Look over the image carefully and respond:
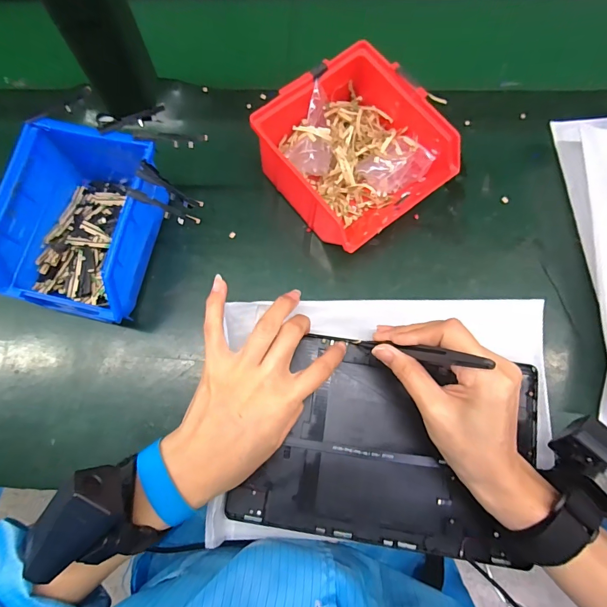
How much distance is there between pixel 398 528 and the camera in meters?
0.278

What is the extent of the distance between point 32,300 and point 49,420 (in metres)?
0.103

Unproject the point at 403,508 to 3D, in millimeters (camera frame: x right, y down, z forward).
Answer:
(77, 163, 281)

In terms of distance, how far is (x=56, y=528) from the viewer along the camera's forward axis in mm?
179

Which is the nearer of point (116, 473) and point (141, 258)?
point (116, 473)

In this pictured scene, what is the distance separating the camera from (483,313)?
0.326 m

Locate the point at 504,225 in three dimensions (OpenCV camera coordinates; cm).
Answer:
(18.3, -7.0, 35.6)

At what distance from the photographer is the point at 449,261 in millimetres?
343

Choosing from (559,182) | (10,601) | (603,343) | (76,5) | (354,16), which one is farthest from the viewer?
(354,16)

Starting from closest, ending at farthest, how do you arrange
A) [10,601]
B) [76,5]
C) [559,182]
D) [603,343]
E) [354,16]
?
1. [10,601]
2. [76,5]
3. [603,343]
4. [559,182]
5. [354,16]

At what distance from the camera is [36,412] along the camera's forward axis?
0.290 metres

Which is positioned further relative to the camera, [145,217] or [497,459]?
[145,217]

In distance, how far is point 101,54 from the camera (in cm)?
30.2

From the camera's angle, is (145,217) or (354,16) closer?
(145,217)

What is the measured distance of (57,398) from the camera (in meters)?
0.294

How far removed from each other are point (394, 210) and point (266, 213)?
0.117 m

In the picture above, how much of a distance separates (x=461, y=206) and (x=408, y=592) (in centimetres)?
32.3

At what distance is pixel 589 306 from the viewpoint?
12.79 inches

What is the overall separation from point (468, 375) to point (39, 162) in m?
0.361

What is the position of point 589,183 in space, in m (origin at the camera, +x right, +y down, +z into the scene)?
(0.250, -0.103, 0.348)

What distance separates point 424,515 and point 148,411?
239mm

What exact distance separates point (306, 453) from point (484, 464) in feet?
0.418

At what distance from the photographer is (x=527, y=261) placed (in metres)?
0.347
